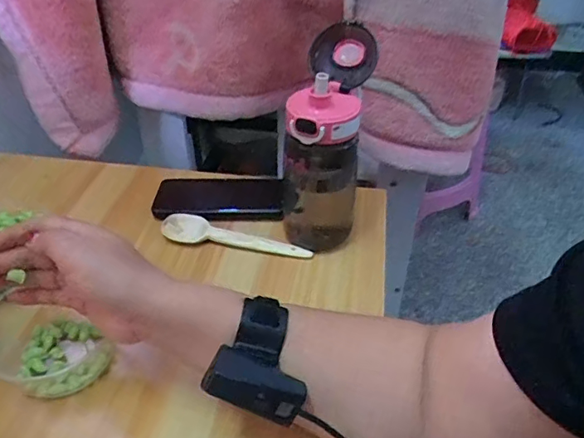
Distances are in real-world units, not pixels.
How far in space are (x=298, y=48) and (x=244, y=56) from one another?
0.08m

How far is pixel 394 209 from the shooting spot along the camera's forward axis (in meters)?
1.50

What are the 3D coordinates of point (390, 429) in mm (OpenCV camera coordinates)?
(74, 158, 384)

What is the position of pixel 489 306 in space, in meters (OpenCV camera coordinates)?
(0.555, 0.245, 1.438)

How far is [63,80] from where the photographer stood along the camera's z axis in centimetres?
72.2

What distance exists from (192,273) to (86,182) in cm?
22.2

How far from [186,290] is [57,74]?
480 millimetres

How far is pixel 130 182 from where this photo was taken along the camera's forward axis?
2.314 ft

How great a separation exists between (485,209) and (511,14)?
0.58 meters

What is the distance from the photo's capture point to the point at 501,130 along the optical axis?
1.80 meters

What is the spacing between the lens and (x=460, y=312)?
1.44m

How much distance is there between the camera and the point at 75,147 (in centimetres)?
76.9

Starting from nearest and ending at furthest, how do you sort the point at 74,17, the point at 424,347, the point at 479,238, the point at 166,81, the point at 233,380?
the point at 233,380
the point at 424,347
the point at 74,17
the point at 166,81
the point at 479,238

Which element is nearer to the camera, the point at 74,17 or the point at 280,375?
the point at 280,375

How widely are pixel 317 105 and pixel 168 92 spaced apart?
33.2cm

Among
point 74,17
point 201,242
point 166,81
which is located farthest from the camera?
point 166,81

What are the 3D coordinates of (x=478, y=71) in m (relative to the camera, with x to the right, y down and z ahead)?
(0.246, -0.194, 0.676)

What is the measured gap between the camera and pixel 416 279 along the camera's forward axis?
1481mm

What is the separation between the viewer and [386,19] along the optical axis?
0.65 meters

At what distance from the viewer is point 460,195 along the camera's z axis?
155.0cm

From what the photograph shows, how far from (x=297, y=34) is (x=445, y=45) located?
0.652 feet

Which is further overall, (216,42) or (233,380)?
(216,42)

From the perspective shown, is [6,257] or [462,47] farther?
[462,47]
